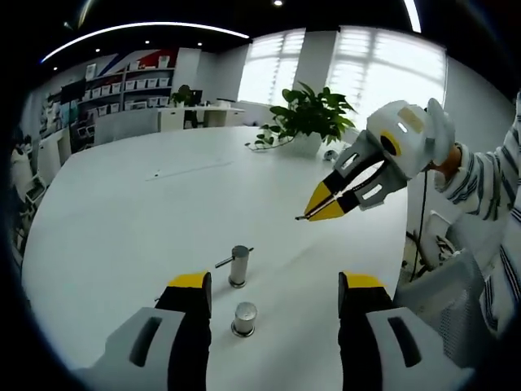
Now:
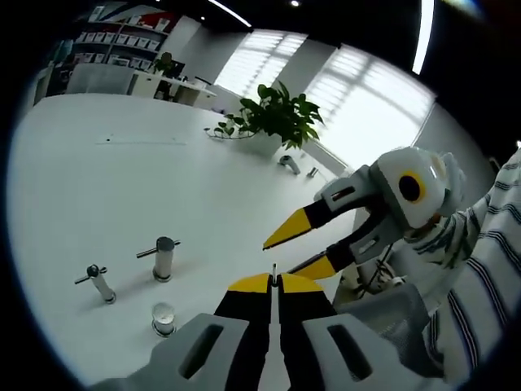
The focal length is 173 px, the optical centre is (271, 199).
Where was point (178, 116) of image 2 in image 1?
[216, 139]
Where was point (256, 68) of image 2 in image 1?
[272, 74]
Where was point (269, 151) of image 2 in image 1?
[312, 150]
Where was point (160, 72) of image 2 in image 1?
[181, 103]
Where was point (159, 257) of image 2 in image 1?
[236, 264]
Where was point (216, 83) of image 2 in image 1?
[239, 99]
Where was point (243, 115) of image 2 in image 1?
[278, 122]
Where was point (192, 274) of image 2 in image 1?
[266, 276]
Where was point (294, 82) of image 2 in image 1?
[313, 78]
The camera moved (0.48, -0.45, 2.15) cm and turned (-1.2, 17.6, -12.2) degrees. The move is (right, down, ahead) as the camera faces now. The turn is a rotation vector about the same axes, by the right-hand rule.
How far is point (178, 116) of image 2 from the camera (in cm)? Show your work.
Match in image 1: (216, 139)
Lens distortion: too large to triangulate
Estimated depth ≈ 64.6 cm
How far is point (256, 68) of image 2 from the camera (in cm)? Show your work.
Match in image 1: (272, 74)
Lens distortion: too large to triangulate
Estimated depth ≈ 264.7 cm
